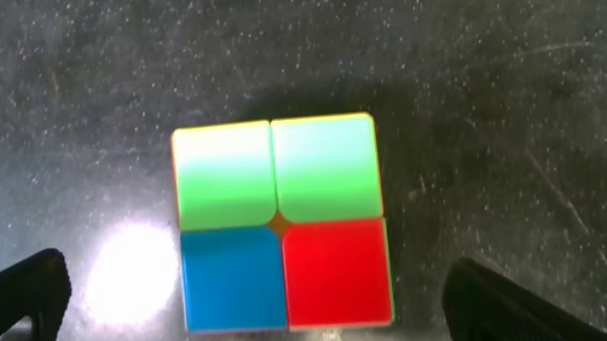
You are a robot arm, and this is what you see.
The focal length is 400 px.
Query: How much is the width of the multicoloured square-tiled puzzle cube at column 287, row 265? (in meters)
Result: Roughly 0.049 metres.
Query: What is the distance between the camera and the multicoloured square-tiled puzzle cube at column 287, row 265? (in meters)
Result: Roughly 0.096 metres.
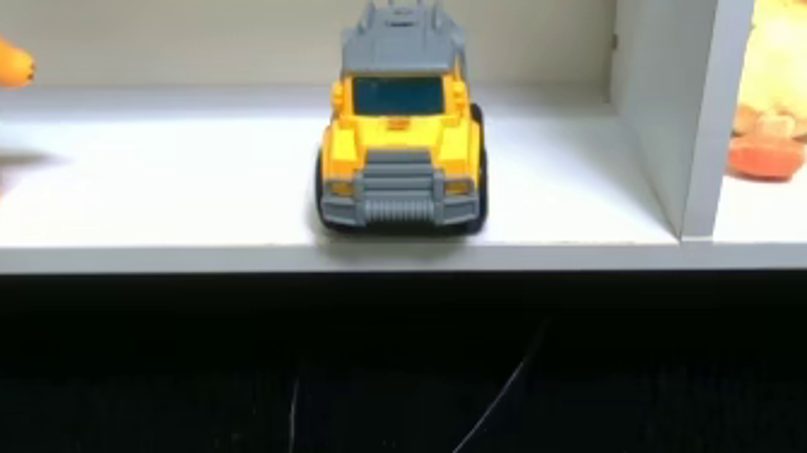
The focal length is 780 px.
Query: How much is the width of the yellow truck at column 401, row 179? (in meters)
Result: Roughly 0.054 metres.
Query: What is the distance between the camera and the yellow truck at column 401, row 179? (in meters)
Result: Roughly 0.268 metres.
